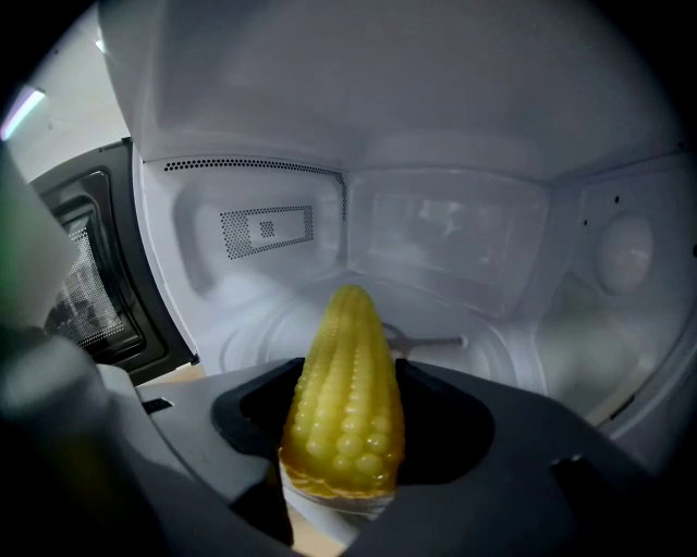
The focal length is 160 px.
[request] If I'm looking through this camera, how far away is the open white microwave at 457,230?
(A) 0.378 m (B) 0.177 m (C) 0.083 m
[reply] B
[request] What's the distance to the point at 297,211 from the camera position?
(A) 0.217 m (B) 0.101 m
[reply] A
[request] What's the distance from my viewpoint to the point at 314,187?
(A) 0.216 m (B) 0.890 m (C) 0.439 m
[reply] A
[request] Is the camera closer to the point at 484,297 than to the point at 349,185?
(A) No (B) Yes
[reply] B
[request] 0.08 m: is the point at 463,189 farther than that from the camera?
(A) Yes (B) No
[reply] A
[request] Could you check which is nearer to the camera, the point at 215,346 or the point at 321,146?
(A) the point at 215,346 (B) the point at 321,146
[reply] A
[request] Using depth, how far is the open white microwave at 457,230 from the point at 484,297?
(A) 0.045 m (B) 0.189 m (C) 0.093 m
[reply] C
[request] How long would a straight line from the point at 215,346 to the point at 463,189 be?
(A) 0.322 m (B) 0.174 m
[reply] A
